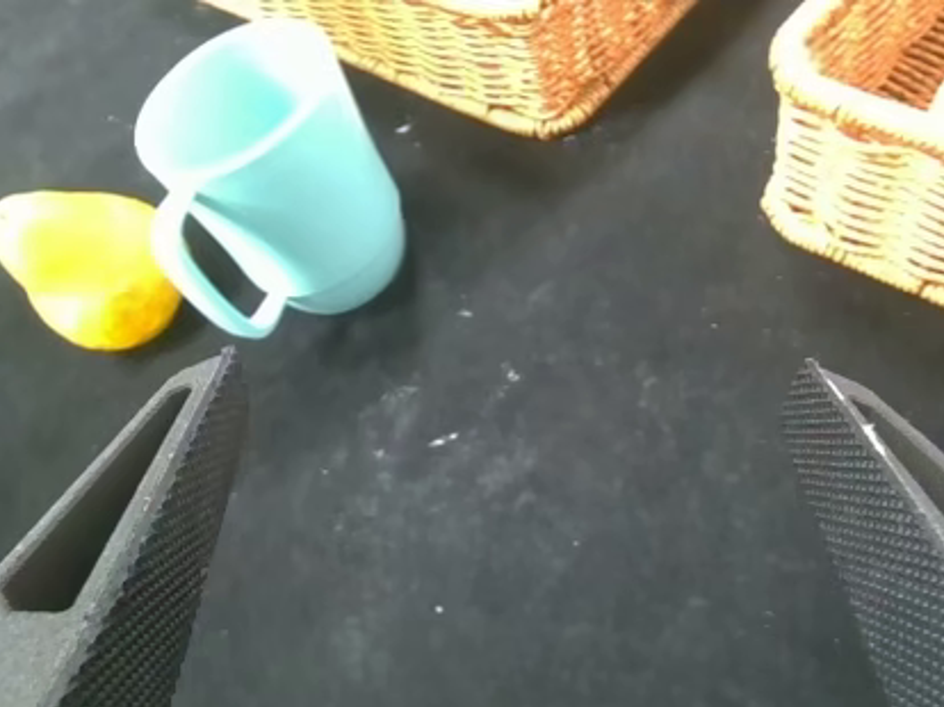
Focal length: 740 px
Q: To line the mug up horizontally with the fruit located at (80,261) in the image, which way should it slide, right or left?
[a] right
[b] left
A: [b] left
Q: Which way, left or right in the camera's view, would the fruit located at (80,261) move if kicked on the side turned toward the mug?
[a] left
[b] right
A: [a] left
